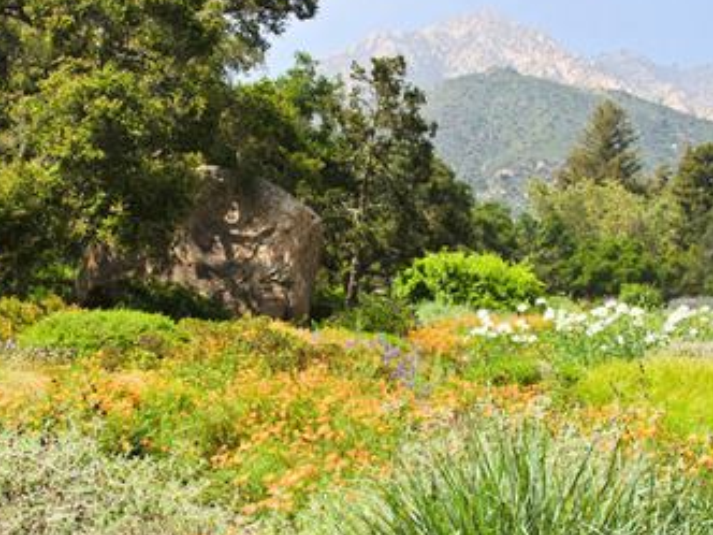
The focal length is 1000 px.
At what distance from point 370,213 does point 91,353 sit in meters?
14.0

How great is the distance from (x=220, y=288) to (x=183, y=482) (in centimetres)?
1304

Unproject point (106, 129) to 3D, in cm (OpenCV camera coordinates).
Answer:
(-406, -226, 1709)

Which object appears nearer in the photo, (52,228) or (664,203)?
(52,228)

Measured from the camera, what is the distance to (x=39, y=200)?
16.5m

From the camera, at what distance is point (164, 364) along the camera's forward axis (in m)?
10.1

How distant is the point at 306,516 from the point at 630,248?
33528 millimetres

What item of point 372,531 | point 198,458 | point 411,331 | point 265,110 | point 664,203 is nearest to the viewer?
point 372,531

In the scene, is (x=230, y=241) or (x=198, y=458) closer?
(x=198, y=458)

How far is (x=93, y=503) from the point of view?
4810 mm

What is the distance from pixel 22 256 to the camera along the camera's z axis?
1692 centimetres

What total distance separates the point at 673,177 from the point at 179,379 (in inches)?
2222

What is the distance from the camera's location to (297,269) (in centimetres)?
1921

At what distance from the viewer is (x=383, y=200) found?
25285 millimetres

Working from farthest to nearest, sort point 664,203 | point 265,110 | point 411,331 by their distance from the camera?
1. point 664,203
2. point 265,110
3. point 411,331

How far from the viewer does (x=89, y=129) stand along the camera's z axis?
16.9 metres

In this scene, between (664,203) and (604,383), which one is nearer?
(604,383)

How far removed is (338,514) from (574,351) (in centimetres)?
768

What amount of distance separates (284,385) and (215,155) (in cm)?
1244

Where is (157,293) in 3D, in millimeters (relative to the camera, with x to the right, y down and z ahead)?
(-3400, 455, 17885)

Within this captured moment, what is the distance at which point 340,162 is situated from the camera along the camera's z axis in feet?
83.5

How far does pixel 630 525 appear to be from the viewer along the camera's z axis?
337 cm

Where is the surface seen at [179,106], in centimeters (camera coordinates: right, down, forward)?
(-308, -284, 1821)
